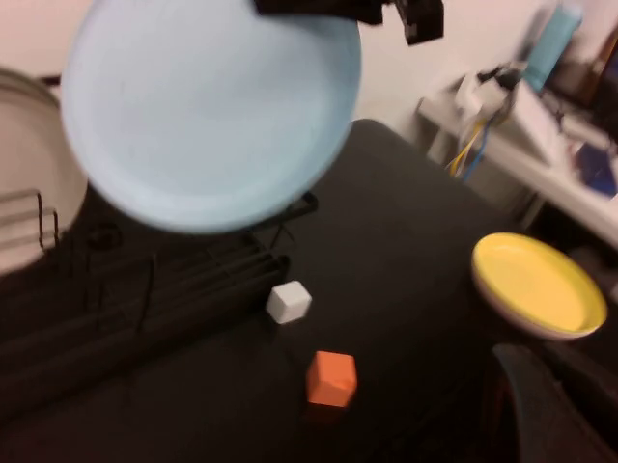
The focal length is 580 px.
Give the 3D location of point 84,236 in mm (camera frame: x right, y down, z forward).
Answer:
(-245, -3, 651)

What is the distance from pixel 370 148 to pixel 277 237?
0.400 meters

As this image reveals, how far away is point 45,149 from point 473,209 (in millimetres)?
708

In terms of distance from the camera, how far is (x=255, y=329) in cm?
63.1

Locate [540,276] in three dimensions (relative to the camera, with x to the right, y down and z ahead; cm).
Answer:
(35.4, 5.5, 88.5)

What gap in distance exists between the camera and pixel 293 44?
37.3 cm

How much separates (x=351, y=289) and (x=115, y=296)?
0.289 meters

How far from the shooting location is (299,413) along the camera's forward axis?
1.852ft

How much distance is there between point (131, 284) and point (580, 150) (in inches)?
43.46

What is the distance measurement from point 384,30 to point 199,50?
0.820 metres

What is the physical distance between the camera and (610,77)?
1435 mm

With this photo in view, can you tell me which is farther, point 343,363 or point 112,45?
point 343,363

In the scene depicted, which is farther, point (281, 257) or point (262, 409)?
point (281, 257)

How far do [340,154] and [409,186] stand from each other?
132 millimetres

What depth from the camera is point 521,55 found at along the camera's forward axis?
5.026 feet

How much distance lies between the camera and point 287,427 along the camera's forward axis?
0.547 m

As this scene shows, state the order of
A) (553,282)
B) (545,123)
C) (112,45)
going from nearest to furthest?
(112,45) < (553,282) < (545,123)

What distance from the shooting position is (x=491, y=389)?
110 mm

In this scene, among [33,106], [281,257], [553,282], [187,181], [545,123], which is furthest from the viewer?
[545,123]

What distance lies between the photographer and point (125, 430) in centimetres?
49.5

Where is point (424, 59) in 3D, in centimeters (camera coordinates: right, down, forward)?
(25.2, -38.4, 124.4)

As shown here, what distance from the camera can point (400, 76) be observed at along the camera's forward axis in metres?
1.221

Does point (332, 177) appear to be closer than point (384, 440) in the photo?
No
